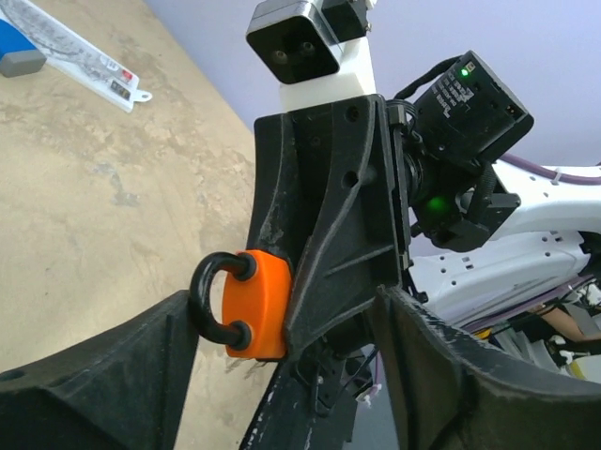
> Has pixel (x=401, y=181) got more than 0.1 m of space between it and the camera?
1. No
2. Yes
2. Yes
